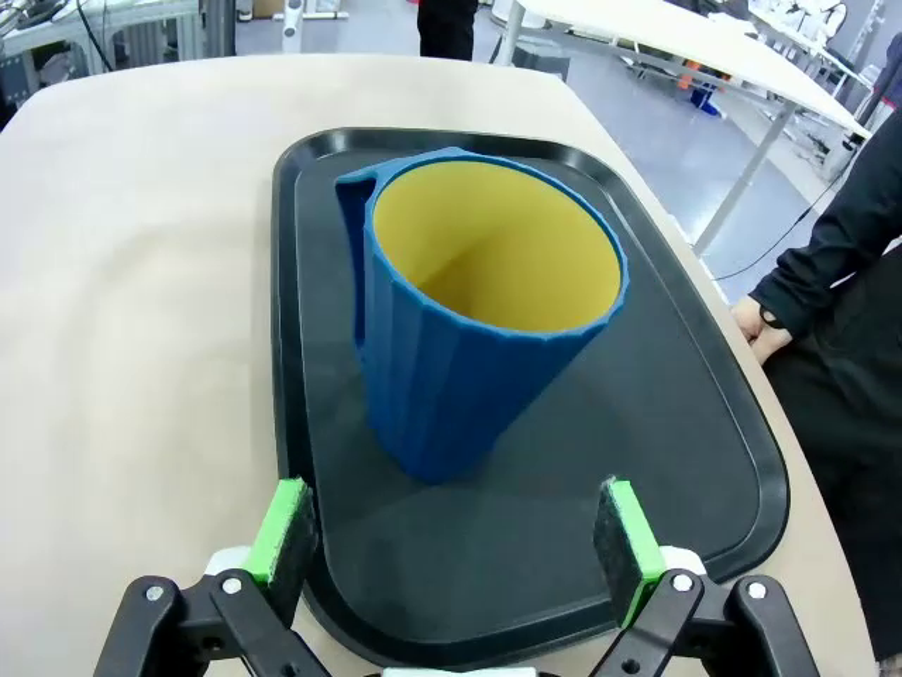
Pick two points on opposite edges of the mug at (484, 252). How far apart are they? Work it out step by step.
Real size ≈ 9.5 cm
Endpoints: (471, 152), (508, 424)
Size in the image = √((508 - 471)² + (424 - 152)²) = 275 px
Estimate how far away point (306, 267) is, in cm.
27.7
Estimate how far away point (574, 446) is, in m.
0.244
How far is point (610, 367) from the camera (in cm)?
27.8
